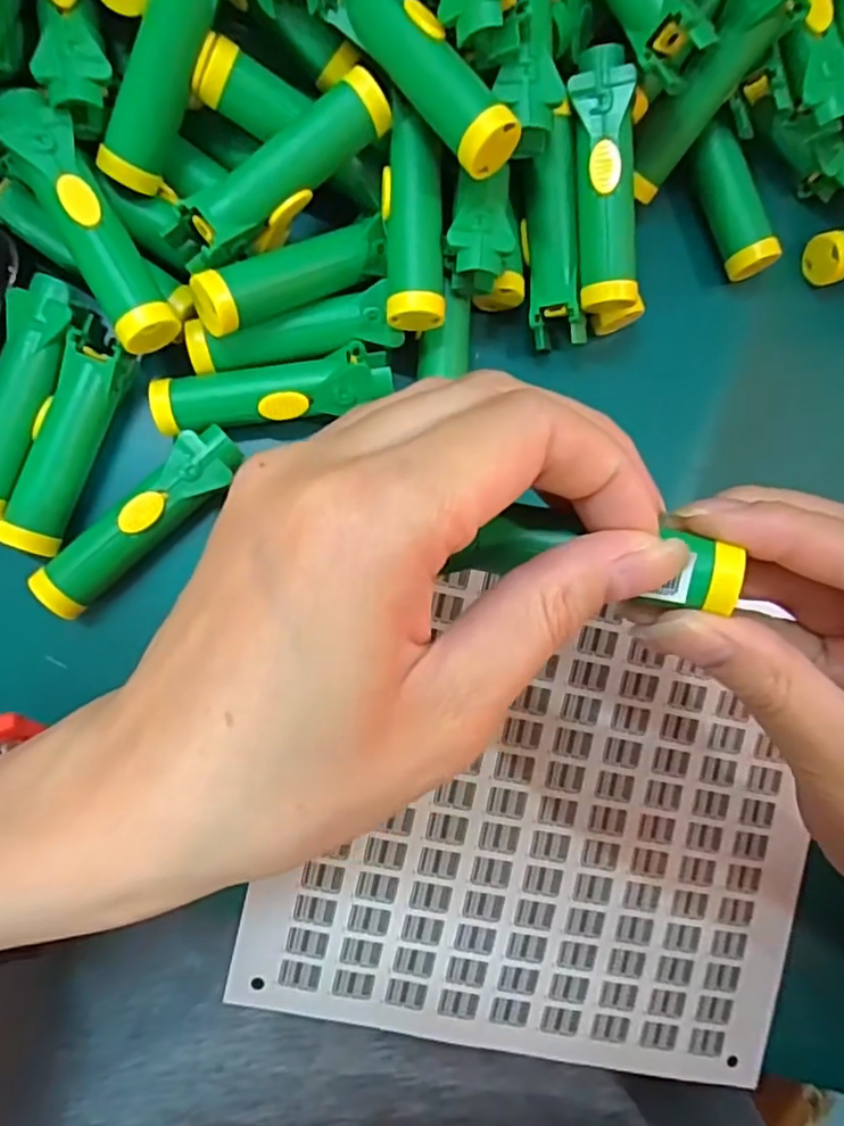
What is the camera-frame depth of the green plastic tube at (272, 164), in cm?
21.6
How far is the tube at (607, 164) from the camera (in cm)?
23.4
